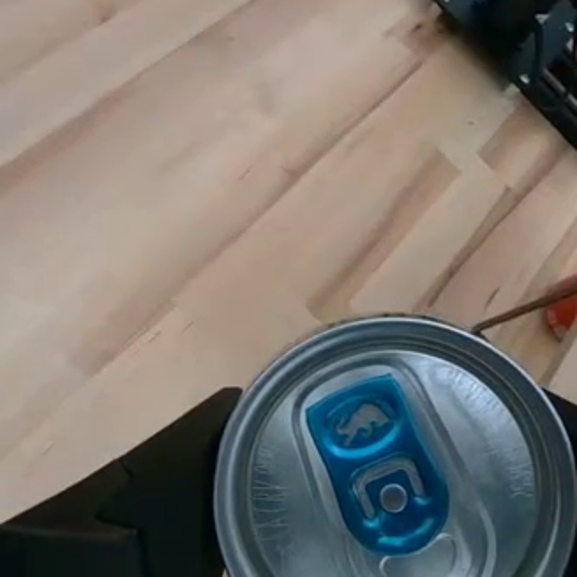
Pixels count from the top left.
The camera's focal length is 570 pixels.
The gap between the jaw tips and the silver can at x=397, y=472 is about 31mm.
